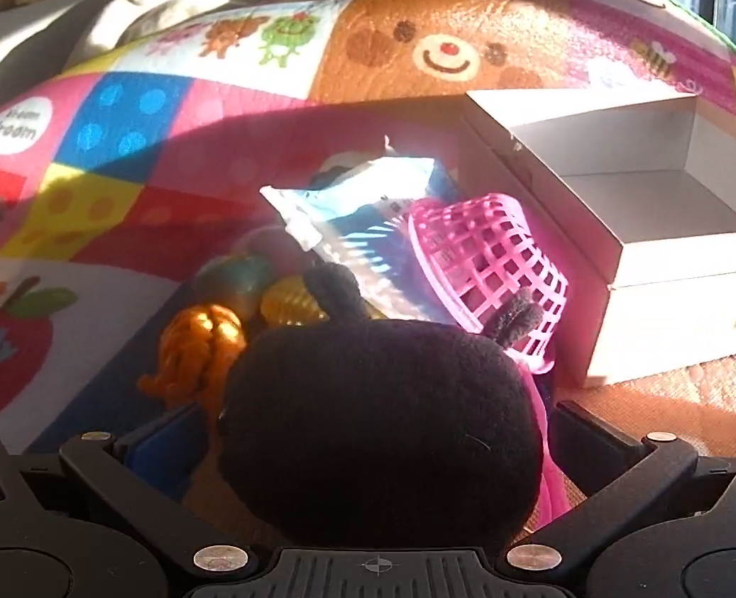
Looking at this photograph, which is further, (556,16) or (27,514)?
(556,16)

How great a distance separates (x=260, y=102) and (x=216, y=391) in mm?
273

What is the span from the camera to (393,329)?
0.422ft

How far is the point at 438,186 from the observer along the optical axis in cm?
23.0

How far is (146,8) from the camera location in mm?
689

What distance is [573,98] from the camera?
0.328 m

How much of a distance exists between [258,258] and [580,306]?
0.459 ft

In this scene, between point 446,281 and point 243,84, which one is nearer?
point 446,281

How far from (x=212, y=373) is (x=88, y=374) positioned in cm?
7.6

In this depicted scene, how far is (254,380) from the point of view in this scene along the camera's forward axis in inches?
4.97

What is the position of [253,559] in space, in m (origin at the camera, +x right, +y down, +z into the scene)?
(-0.015, 0.035, 0.064)

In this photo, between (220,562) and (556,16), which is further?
(556,16)

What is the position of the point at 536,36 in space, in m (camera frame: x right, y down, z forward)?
(0.143, -0.222, 0.396)

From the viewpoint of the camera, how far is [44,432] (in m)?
0.186

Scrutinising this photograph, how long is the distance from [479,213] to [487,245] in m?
0.014

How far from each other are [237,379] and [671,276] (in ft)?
0.507

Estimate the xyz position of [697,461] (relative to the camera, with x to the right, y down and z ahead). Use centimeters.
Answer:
(6.3, 3.2, 8.4)

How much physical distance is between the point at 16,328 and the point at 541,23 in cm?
45.6

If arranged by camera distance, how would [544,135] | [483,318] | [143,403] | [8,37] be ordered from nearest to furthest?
[483,318]
[143,403]
[544,135]
[8,37]

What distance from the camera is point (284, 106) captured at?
385 millimetres

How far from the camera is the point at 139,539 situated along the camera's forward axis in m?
0.068

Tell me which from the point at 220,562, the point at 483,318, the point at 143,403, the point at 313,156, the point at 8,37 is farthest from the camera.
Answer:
the point at 8,37

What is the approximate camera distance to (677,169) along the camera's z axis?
14.32 inches
